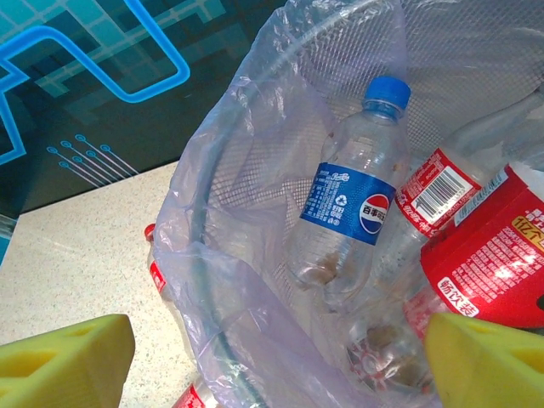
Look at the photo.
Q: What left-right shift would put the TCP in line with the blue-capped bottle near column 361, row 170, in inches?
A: Right by 2.2 inches.
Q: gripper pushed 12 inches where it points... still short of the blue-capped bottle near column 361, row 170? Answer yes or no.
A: No.
